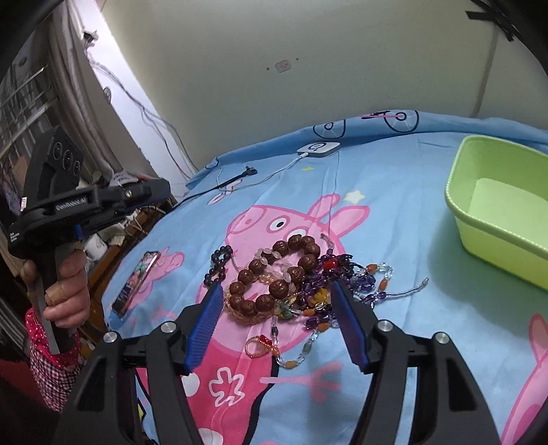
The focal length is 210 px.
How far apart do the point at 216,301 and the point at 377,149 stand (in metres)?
0.349

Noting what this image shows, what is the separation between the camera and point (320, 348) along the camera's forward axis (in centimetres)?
13.9

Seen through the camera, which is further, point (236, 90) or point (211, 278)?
point (236, 90)

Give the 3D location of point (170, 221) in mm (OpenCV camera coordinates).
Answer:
(-290, -34, 527)

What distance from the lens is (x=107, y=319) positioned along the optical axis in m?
0.327

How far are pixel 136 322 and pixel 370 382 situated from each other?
34.1 cm

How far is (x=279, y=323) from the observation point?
0.172 m

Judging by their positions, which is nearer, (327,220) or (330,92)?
(327,220)

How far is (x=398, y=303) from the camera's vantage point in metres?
0.134

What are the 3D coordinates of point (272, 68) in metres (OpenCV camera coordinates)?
(-0.007, -0.367, 0.363)

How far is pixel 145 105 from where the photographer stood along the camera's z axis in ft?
1.950

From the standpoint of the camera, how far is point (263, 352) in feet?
0.514

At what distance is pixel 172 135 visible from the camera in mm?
705

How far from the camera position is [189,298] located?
0.833 ft

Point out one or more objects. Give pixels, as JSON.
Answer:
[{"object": "green bin", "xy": [479, 219]}]

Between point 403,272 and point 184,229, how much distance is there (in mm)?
425

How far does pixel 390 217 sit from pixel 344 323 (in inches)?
6.12

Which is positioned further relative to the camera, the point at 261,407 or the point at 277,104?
the point at 277,104
